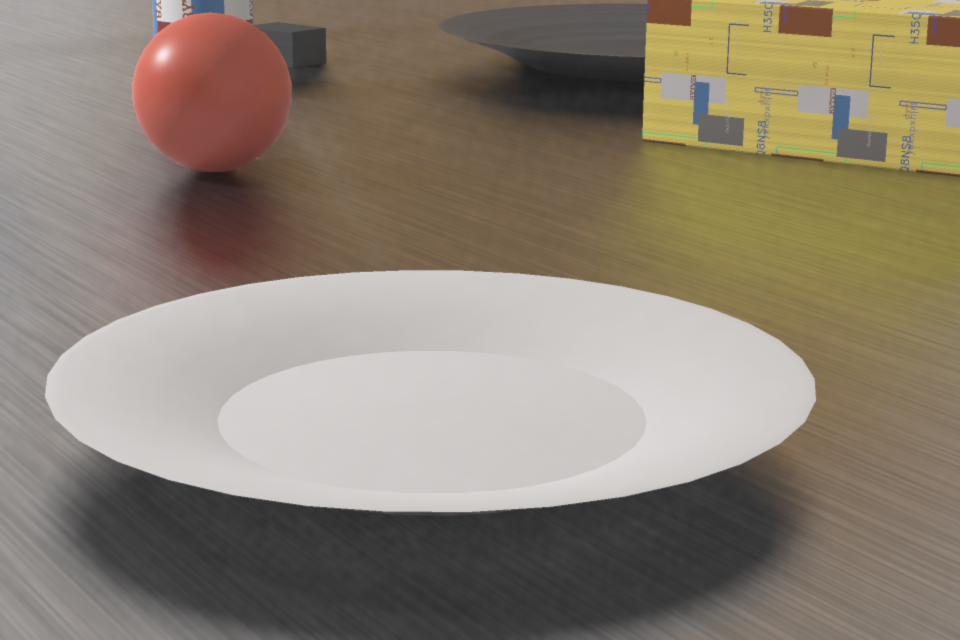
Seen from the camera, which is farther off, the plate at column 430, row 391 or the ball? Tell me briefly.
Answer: That would be the ball.
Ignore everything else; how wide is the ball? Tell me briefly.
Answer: Around 6.5 centimetres across.
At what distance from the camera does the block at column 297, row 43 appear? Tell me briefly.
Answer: The depth is 105.1 centimetres.
